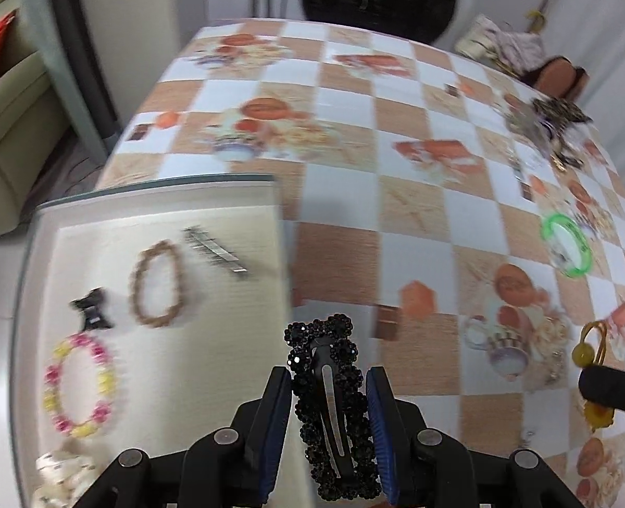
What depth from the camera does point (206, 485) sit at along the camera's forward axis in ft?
0.185

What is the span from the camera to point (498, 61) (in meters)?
0.708

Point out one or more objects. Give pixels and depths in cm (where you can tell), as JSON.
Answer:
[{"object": "small black bow clip", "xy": [92, 309], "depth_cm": 19.3}, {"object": "brown bead bracelet", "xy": [157, 283]}, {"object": "white tray", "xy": [232, 370], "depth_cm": 19.5}, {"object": "pink-and-yellow bead bracelet", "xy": [79, 385]}, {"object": "silver hair pin", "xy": [216, 252], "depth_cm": 23.0}, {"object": "green bangle", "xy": [566, 245]}]

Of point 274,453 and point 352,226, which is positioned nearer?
point 274,453

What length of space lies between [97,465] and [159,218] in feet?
0.641

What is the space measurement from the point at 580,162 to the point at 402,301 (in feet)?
1.404

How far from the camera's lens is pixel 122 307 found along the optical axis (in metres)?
0.203

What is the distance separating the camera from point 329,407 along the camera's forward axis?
4.46 inches

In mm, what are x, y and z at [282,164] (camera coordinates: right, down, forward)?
(-28, -81, 282)

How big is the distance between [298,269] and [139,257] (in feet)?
0.409

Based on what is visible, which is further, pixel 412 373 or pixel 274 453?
pixel 412 373

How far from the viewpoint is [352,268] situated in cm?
24.2

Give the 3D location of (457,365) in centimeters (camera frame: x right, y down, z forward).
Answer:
(11.0, 8.2, 21.4)

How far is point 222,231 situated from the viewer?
9.49 inches

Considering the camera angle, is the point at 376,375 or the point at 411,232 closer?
the point at 376,375

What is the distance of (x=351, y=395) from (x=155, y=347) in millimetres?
146

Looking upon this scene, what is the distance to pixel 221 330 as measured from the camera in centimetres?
20.6

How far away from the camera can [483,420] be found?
0.195 metres
